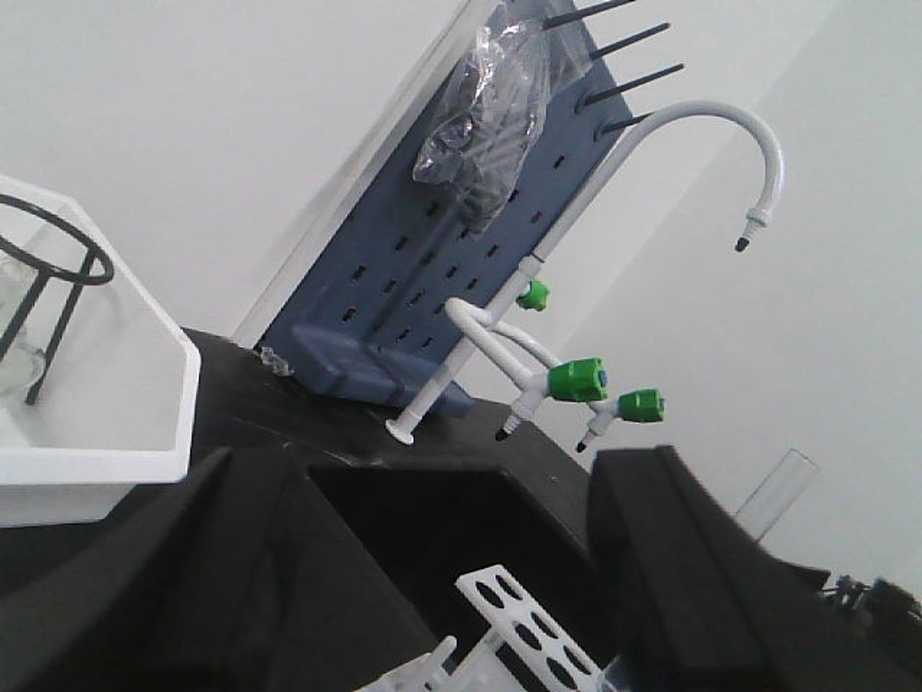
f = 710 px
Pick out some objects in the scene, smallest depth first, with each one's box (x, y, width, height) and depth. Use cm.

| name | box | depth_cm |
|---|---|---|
| white plastic tray | [0, 176, 200, 350] | 43.2 |
| black wire rack | [0, 195, 114, 210] | 46.5 |
| white lab faucet | [445, 297, 219, 154] | 66.4 |
| white lab faucet | [386, 101, 398, 349] | 74.7 |
| clear plastic bag | [413, 1, 178, 231] | 75.9 |
| blue drying rack | [261, 61, 370, 346] | 92.6 |

